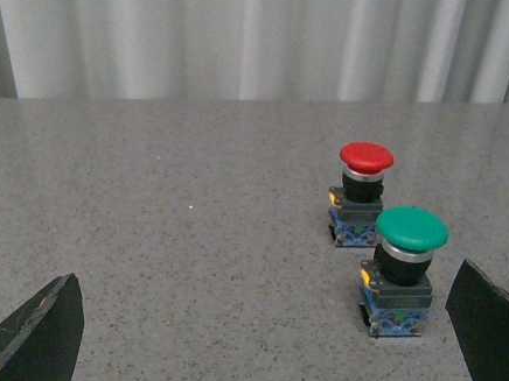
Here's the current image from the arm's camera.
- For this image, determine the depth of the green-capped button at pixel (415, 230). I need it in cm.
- 25.8 cm
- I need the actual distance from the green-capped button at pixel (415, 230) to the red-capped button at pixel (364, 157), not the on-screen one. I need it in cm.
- 9.1 cm
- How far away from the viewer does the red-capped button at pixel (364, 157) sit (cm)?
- 33.7 cm
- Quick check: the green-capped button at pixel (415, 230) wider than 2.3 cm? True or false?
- true
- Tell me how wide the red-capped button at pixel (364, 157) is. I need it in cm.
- 3.6 cm
